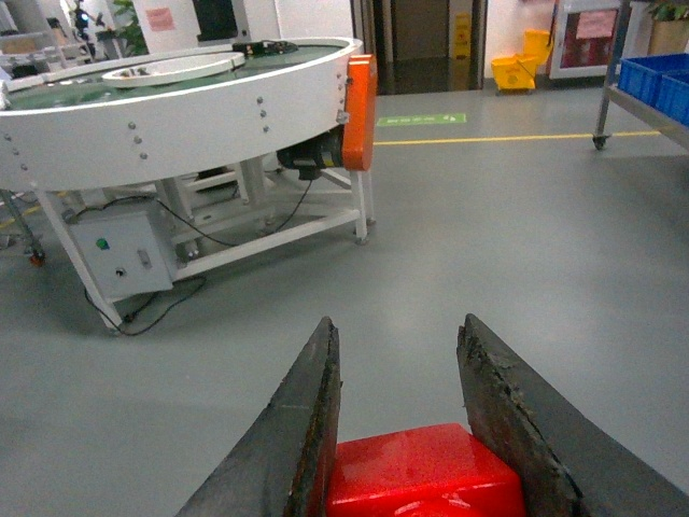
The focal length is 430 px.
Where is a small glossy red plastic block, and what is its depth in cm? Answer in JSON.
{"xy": [434, 471], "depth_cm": 7.4}
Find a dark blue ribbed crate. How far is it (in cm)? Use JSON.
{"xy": [673, 96], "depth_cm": 200.4}
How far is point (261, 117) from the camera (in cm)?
140.9
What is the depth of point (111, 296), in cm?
162.5
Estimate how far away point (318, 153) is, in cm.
175.5
